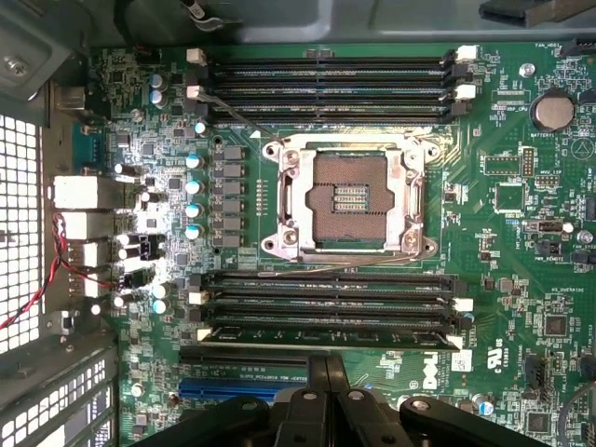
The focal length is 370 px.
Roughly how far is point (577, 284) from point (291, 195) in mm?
174

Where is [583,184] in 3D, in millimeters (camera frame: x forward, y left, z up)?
(208, -164, 25)

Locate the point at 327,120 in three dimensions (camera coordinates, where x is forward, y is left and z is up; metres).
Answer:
(0.214, -0.018, 0.063)

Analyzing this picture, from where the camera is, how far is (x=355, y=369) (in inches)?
8.67

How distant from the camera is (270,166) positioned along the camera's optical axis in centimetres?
22.0

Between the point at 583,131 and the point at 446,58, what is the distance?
3.54 inches

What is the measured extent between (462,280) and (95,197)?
0.204m

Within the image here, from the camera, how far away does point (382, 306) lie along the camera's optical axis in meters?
0.216

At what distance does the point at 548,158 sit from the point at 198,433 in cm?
22.6

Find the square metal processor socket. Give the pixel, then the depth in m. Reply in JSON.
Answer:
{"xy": [351, 198], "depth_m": 0.216}

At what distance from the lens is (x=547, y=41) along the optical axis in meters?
0.206

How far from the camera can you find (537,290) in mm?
211

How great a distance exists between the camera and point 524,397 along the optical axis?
0.699ft

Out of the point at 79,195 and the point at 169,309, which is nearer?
the point at 79,195

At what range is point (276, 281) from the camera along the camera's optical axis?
8.62 inches

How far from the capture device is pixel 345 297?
21.7 centimetres

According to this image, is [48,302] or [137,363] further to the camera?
[137,363]

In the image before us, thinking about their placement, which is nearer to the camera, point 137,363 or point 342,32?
point 342,32
